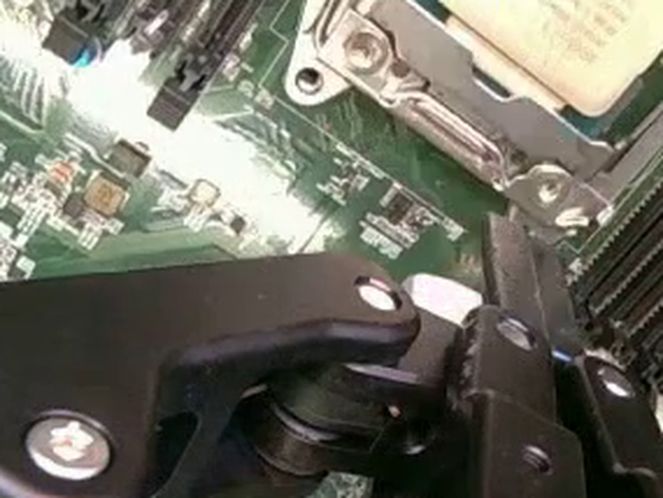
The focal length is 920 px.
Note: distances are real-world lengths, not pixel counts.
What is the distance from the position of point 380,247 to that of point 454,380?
0.310 ft

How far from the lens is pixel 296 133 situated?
0.640 feet

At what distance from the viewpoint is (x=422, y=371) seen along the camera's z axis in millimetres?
115

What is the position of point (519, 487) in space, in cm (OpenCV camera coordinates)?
(1.8, 2.3, 8.5)

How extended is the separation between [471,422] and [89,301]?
4.0 centimetres

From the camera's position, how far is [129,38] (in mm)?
175

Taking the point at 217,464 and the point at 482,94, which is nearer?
the point at 217,464

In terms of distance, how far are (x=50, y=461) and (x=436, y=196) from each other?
5.48 inches

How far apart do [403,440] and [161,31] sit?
0.323ft

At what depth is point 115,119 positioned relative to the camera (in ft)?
0.644

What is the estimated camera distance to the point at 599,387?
0.122 meters

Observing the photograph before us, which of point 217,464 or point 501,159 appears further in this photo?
point 501,159

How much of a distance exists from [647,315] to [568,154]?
4.4 centimetres

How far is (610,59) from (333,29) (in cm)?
5.4

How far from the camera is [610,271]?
20.1 cm

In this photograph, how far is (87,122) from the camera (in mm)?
197

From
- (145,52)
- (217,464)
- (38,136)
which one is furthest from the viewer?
(38,136)

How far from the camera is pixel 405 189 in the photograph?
0.651 ft

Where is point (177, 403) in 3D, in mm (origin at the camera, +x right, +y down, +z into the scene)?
(-14, 15, 89)

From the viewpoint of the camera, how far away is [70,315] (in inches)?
3.39

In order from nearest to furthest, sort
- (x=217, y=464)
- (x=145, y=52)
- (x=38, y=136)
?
(x=217, y=464) → (x=145, y=52) → (x=38, y=136)

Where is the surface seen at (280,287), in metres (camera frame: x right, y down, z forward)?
(-0.006, 0.005, 0.107)
